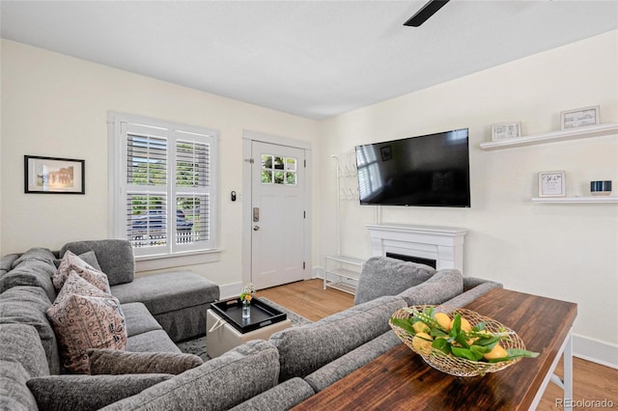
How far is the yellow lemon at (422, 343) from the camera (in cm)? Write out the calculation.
Edges: (412, 342), (432, 342)
Real span: about 5.8 cm
Span in pixels = 432 - 412 = 20 px
Focal length: about 290 px
Depth = focal length * real span / span in pixels = 290 * 5.8 / 20 = 84.1 cm
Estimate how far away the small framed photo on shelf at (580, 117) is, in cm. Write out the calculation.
Edges: (560, 121), (599, 114)
Real span: about 32.3 cm
Span in pixels = sqrt((599 - 560)^2 + (121 - 114)^2) = 40 px
Depth = focal length * real span / span in pixels = 290 * 32.3 / 40 = 234.2 cm
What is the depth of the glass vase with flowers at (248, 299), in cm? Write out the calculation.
Edges: (249, 283), (243, 318)
Real span: about 28.8 cm
Span in pixels = sqrt((249 - 243)^2 + (318 - 283)^2) = 36 px
Depth = focal length * real span / span in pixels = 290 * 28.8 / 36 = 232.0 cm
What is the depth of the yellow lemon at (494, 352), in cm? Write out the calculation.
Edges: (486, 359), (502, 345)
Real span: about 5.5 cm
Span in pixels = sqrt((502 - 486)^2 + (359 - 345)^2) = 21 px
Depth = focal length * real span / span in pixels = 290 * 5.5 / 21 = 76.0 cm
